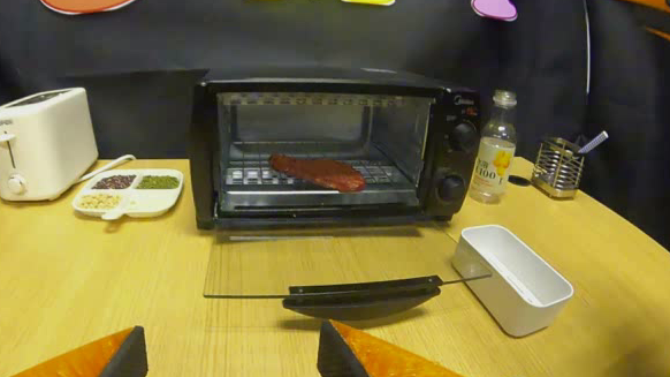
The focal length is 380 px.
**Question:** Which of the point at x=292, y=337 or the point at x=379, y=258 is the shorter distance from the camera?
**Answer:** point at x=292, y=337

**Question:** How far is the point at x=367, y=170 from me, looking through this camera, in centimeters? Leave out the unit.
**Answer:** 53.3

**Question:** Which object lies further away from the lens, the point at x=276, y=24 or the point at x=45, y=151?
**Answer:** point at x=276, y=24

**Question:** From the camera, how far is the point at x=535, y=308, in centimeters? Leave out the unit.
**Answer:** 26.8

**Question:** 7.1 cm: is the point at x=356, y=347 farther than that from the camera?
**Answer:** yes

**Question:** Tell me the distance between the point at x=356, y=347 and the point at x=379, y=258. (in centimeters) Leave out the unit.
**Answer:** 27.6

